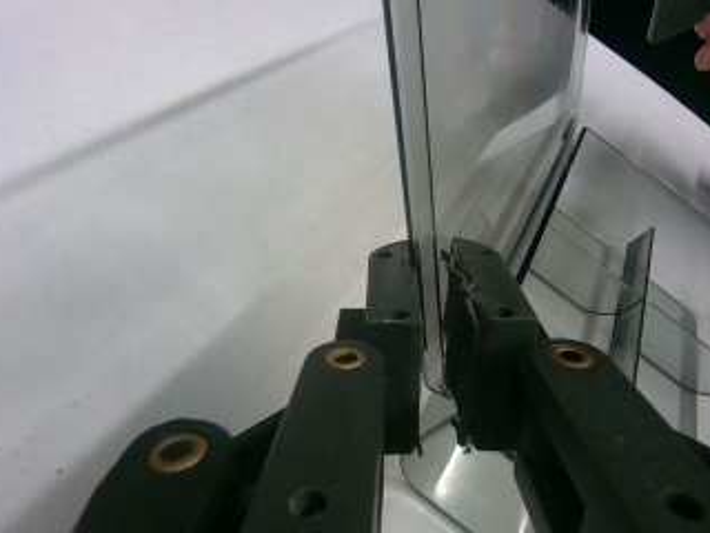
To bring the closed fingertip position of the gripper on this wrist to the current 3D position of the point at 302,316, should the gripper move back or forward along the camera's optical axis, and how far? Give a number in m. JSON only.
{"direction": "forward", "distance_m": 0.049}

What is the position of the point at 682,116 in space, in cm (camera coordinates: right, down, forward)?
(30.4, -14.0, 42.7)

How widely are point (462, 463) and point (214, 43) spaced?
20.8 centimetres

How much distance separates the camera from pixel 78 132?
171 millimetres

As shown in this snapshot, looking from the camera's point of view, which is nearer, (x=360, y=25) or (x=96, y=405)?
(x=96, y=405)

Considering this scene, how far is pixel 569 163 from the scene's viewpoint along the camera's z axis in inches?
7.84

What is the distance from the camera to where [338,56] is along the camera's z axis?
0.862ft

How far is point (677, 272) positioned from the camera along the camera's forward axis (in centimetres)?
24.6

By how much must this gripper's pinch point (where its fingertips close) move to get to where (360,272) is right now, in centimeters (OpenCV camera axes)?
(-1.4, -0.6, 6.9)

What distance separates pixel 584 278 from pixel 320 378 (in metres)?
0.18

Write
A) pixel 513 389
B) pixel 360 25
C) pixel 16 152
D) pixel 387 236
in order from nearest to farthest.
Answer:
pixel 513 389
pixel 16 152
pixel 387 236
pixel 360 25

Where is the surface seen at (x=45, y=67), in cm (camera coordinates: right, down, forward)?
(-11.2, -7.2, 18.1)

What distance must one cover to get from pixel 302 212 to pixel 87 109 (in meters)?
0.08

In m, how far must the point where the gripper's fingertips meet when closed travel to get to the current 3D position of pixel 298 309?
0.06

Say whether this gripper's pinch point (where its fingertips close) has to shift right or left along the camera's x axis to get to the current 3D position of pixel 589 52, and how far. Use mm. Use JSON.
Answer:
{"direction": "right", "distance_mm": 198}

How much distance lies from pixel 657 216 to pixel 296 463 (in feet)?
0.80

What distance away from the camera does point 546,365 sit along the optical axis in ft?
0.22

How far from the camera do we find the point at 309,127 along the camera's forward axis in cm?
21.8

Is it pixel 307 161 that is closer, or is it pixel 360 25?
pixel 307 161

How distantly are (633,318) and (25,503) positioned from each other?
20.9 cm

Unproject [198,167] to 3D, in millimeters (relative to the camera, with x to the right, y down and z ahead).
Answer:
(-57, -37, 182)

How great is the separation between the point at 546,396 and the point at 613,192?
0.21 meters

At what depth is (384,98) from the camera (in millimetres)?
256

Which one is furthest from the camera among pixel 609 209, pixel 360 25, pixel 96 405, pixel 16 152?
pixel 360 25

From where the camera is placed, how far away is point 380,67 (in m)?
0.27

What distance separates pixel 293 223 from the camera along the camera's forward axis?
0.601 feet

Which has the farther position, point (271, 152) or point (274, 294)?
point (271, 152)
